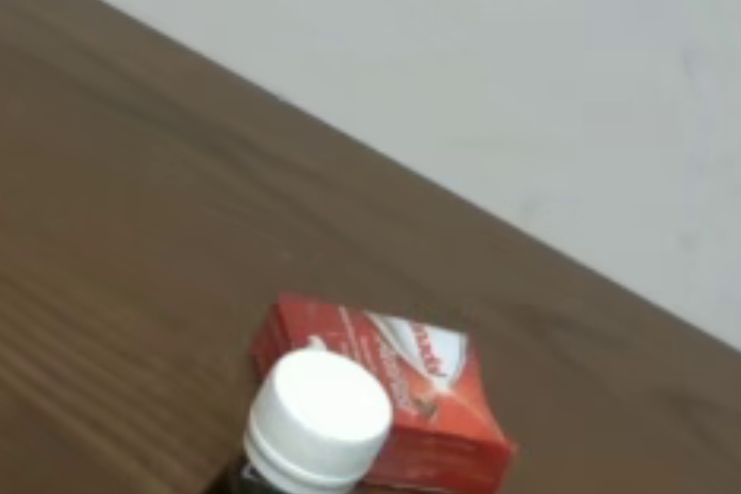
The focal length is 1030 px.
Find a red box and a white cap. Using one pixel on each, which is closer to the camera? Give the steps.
Red box: at (451, 451), depth ≈ 37.6 cm
White cap: at (318, 429), depth ≈ 21.7 cm
Compare the depths: 21.7 < 37.6
Answer: white cap
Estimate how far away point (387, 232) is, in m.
0.563
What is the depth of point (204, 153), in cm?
56.1
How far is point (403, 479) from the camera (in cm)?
38.1
